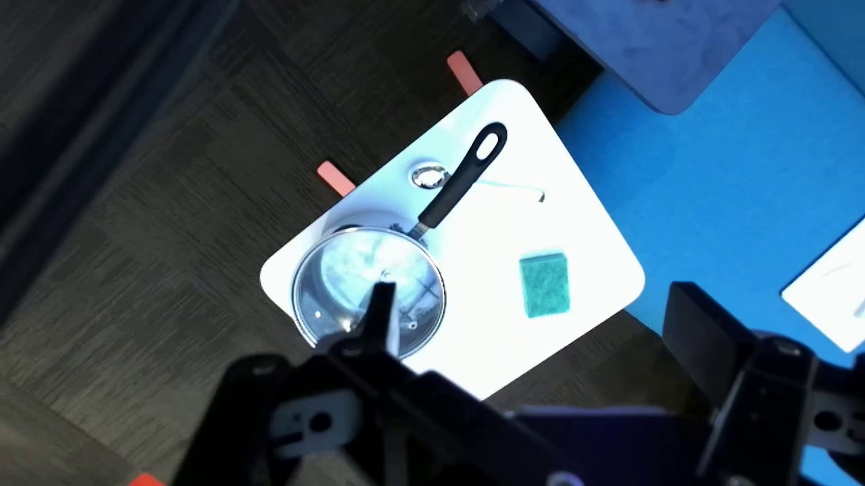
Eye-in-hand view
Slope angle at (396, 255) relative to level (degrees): 16 deg
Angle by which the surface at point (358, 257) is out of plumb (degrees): 72 deg
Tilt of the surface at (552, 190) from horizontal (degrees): 0 deg
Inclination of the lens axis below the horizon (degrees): 68 deg
